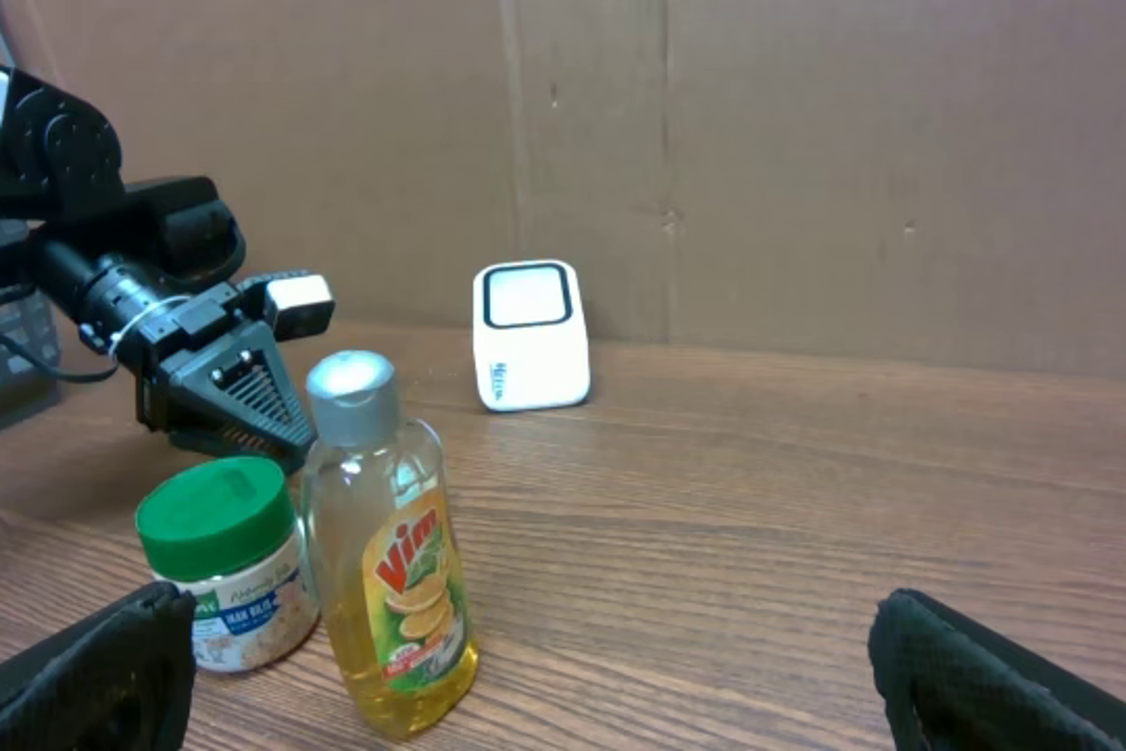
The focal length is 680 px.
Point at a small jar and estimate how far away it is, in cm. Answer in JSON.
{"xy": [215, 520], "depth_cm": 29.9}
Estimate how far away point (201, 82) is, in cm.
75.0
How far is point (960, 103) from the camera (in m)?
0.484
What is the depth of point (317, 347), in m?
0.710
